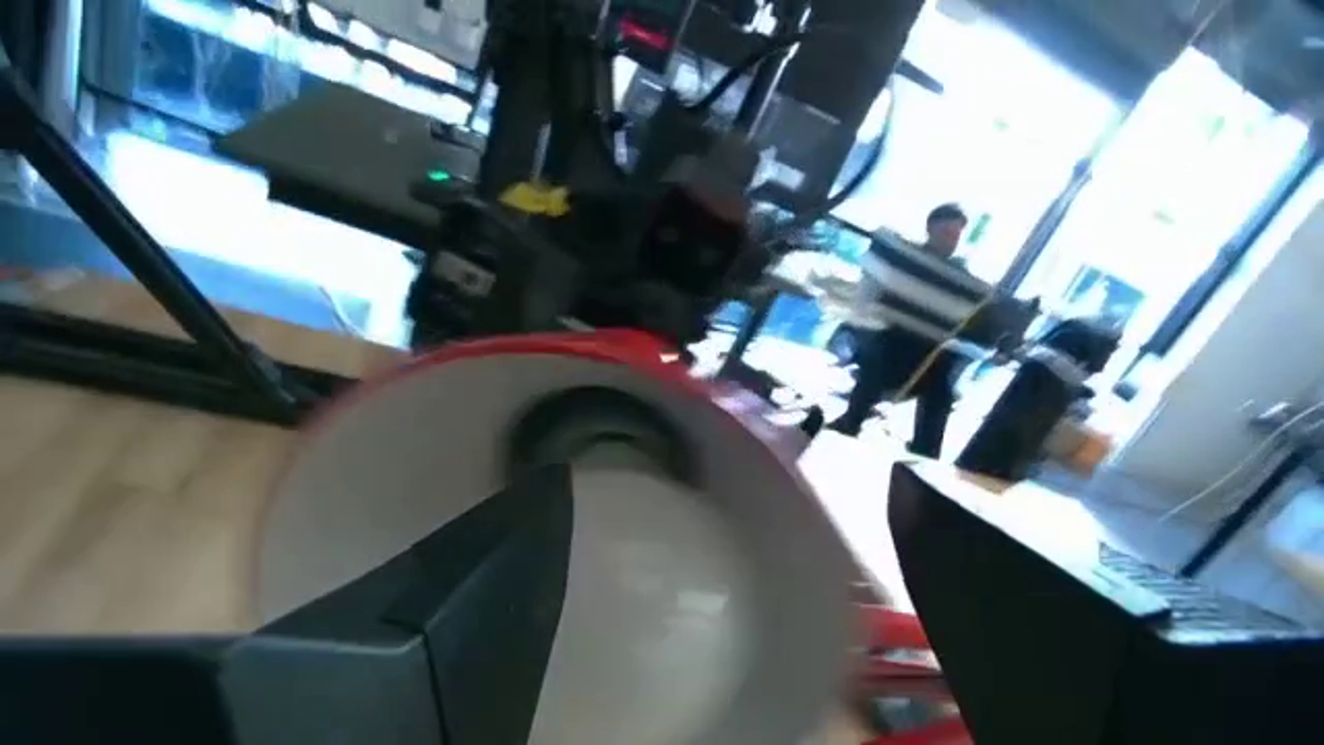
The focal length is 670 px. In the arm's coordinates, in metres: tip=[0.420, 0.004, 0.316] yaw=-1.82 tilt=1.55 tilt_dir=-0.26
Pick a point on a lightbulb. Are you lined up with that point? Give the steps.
Lightbulb: pixel (663, 570)
Spot straight below the gripper: (610, 716)
Offset right in the picture: about 0.001 m
Offset up in the picture: about 0.018 m
Picture right, in the arm's axes = (cos(yaw), sin(yaw)) = (cos(-1.82), sin(-1.82)) = (-0.247, -0.969)
Picture up, in the arm's axes = (-sin(yaw), cos(yaw)) = (0.969, -0.247)
Move = offset right * picture right + offset up * picture up = 0.001 * (-0.247, -0.969) + 0.018 * (0.969, -0.247) = (0.017, -0.005) m
New position = tip + move = (0.420, 0.004) + (0.017, -0.005) = (0.437, -0.001) m
Distance to move = sqrt(0.017^2 + (-0.005)^2) = 0.018 m
Lined up (within 0.02 m)? 0.018 < 0.02, so yes
